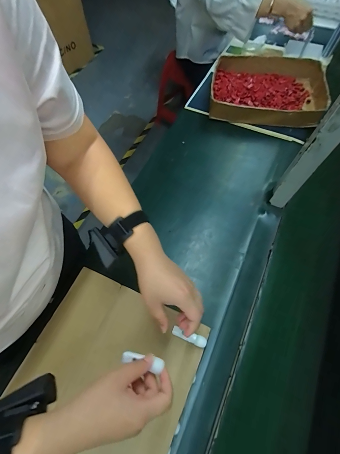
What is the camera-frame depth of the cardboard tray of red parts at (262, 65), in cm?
77.3
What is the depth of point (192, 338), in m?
0.428
